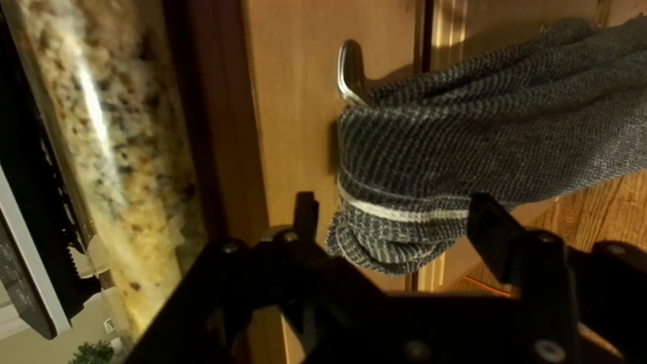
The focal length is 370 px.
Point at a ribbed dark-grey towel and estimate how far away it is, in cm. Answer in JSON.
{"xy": [517, 127], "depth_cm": 19.6}
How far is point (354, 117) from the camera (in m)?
0.169
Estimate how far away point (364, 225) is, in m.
0.181
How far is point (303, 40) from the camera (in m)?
0.161
